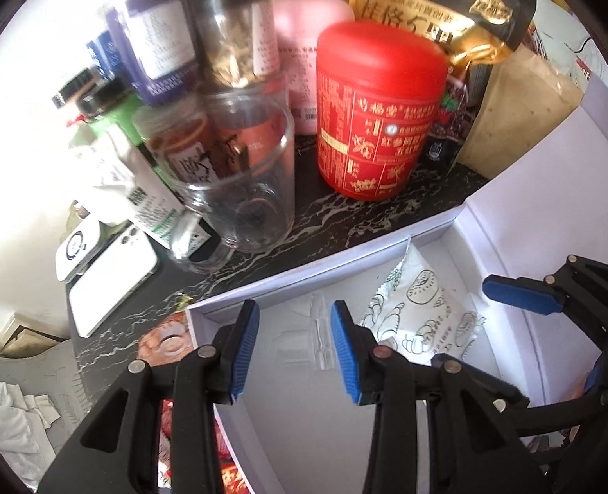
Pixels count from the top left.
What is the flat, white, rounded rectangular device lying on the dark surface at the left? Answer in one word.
Phone
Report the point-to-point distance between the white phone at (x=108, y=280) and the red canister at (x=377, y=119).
Roughly 29.5 cm.
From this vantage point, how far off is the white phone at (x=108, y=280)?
Roughly 19.5 cm.
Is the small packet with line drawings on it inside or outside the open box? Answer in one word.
Inside
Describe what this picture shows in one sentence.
Black gripper fingers with blue pads reach over an open pale box holding a patterned packet and a small clear object, beside a dark marbled surface crowded with jars, bottles and packages.
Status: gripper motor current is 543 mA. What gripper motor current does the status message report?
The reported gripper motor current is 543 mA.
